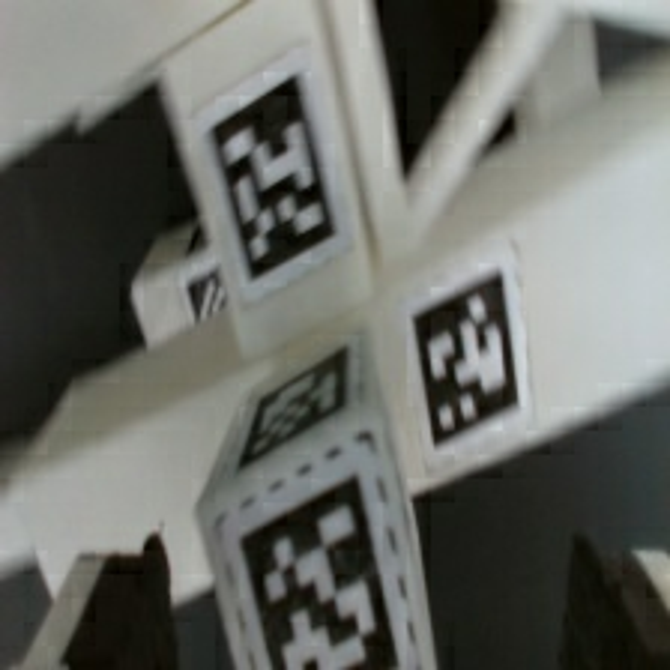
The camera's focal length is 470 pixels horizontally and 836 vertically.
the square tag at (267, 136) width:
2.2 cm
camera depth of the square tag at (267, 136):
9.3 cm
